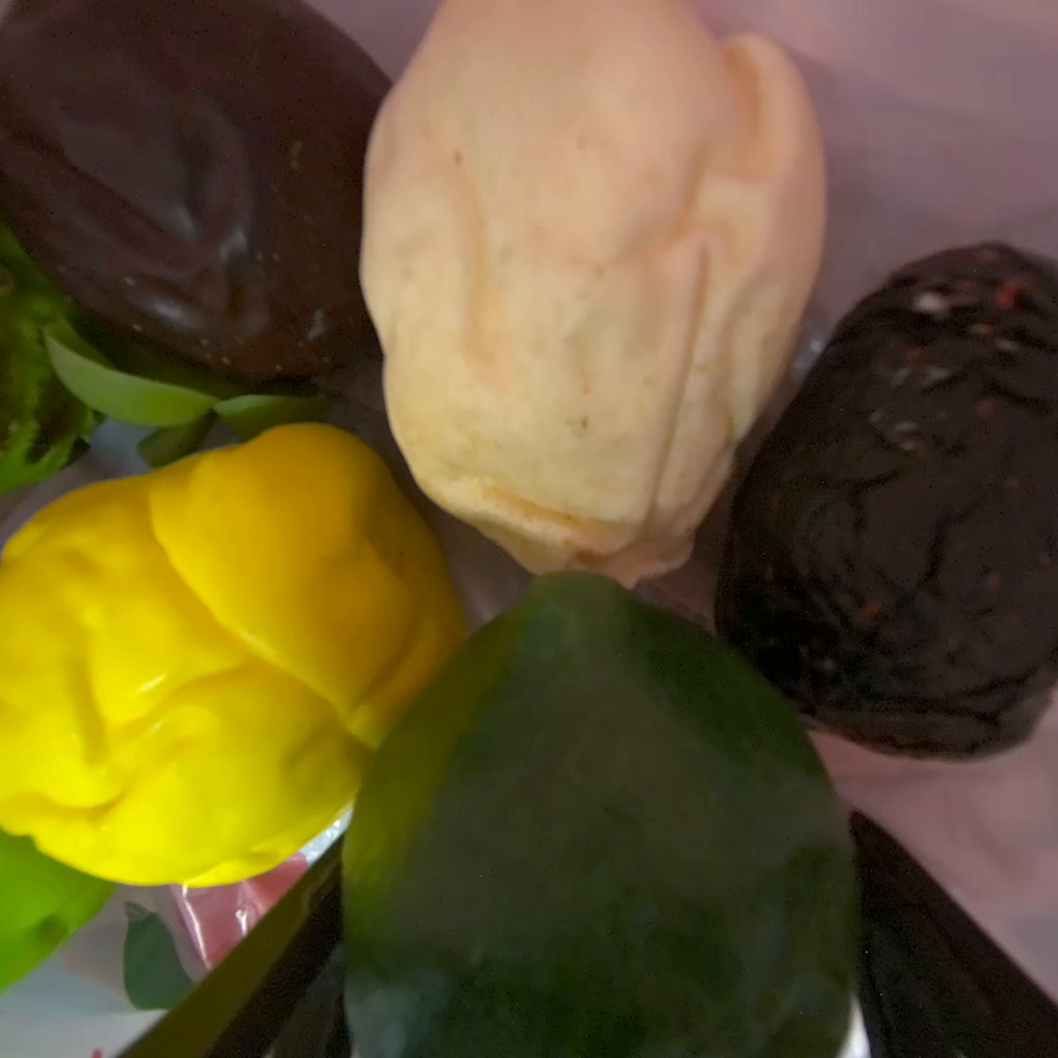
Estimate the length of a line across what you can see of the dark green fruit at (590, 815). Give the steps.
Physical span: about 6.3 cm
Edge pixels: (353, 815), (846, 815)
Span in the image = 846 - 353 = 493 px
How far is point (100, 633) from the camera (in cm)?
8.2
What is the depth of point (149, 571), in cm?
8.4
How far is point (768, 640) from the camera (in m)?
0.091
